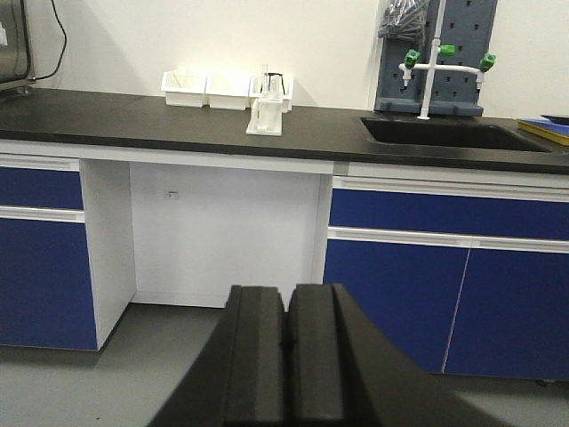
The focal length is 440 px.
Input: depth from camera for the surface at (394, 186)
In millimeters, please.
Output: 1141mm
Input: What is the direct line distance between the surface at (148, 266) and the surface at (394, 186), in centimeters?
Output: 97.8cm
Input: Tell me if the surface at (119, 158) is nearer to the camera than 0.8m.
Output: Nope
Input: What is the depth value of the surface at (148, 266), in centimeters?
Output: 164.2cm
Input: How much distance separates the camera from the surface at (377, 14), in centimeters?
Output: 167.2cm
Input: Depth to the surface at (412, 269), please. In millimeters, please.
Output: 1216mm
